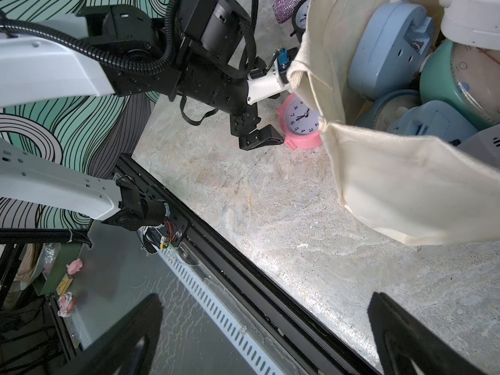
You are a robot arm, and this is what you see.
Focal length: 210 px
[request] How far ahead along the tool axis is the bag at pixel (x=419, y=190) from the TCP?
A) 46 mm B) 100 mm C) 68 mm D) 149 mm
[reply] C) 68 mm
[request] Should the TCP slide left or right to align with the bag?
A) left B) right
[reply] B) right
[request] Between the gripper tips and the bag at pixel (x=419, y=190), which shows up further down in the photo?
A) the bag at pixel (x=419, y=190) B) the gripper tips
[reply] B) the gripper tips
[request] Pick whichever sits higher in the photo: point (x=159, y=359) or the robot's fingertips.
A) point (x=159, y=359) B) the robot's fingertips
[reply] B) the robot's fingertips
